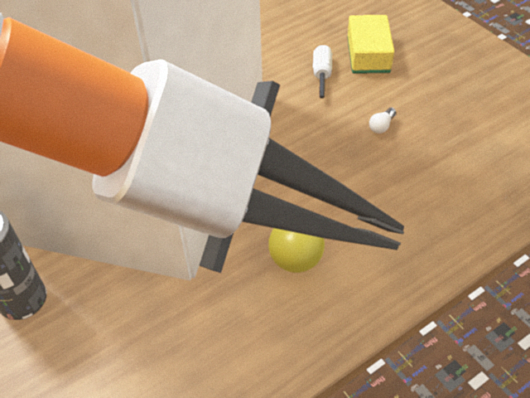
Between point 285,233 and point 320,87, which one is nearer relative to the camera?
point 285,233

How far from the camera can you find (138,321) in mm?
681

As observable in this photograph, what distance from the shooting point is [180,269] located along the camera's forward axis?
27.49 inches

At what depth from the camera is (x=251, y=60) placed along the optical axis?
31.18 inches

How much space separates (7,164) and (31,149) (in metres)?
0.40

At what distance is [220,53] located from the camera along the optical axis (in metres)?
0.66

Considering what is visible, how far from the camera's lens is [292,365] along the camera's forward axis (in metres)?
0.65

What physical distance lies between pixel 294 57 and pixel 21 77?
75.0 cm

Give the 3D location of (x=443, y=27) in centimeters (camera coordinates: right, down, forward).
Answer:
(27.7, -26.5, 99.0)

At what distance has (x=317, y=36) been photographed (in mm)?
984

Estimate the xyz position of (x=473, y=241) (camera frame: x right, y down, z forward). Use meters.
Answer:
(0.240, 0.049, 0.736)

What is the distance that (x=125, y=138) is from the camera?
259mm

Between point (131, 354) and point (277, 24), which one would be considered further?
point (277, 24)

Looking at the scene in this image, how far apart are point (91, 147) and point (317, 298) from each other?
47.3cm

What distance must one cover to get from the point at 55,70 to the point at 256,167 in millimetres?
99

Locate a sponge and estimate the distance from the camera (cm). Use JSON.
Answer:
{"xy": [370, 44], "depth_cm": 90.4}

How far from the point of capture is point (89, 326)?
678 millimetres
